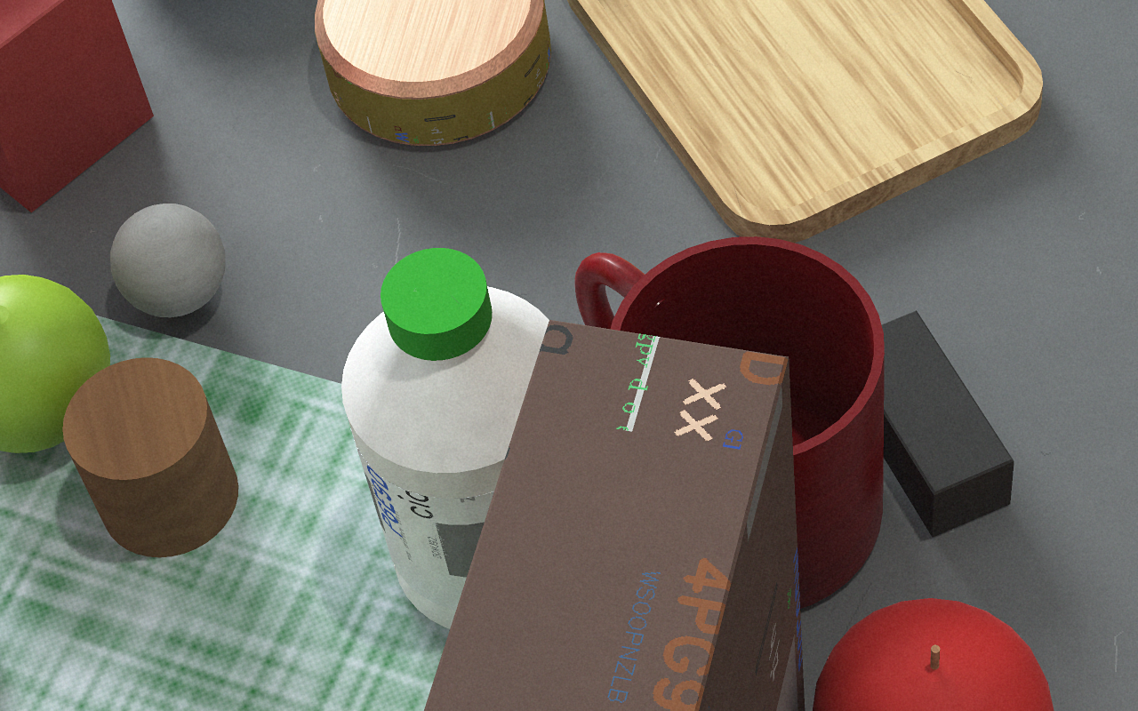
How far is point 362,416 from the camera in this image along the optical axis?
71.7cm

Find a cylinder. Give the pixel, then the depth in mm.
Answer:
(151, 457), 781 mm

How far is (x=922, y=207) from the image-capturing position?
87.2 cm

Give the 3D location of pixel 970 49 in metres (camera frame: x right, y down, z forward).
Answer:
(0.147, -0.113, 0.908)

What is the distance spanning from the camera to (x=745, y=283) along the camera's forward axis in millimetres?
770

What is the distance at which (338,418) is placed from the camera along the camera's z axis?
0.84 m

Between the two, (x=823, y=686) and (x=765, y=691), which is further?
(x=823, y=686)

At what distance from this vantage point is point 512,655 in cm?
56.0

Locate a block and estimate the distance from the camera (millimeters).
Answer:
(938, 433), 786 millimeters

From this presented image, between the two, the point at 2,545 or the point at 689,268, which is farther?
the point at 2,545

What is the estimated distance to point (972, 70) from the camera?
0.90 meters

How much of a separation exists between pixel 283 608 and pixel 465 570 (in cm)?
7.9

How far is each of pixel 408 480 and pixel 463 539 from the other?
32 mm

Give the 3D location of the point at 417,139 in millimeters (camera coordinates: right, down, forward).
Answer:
(-55, -79, 903)

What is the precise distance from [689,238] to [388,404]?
199 mm

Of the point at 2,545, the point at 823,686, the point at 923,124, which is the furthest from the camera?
the point at 923,124

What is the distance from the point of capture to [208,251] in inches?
33.51

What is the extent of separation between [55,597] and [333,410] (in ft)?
0.37

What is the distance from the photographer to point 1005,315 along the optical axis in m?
0.84
